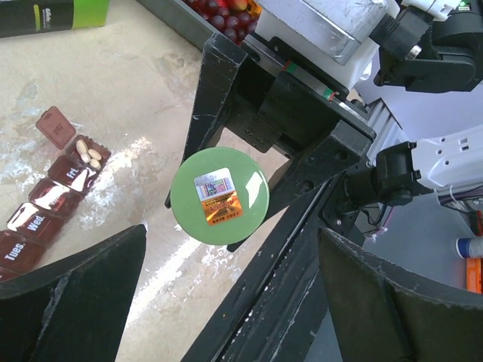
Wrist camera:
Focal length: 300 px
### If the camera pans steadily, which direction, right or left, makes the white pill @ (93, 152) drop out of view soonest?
right

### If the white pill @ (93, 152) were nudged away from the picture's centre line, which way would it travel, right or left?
left

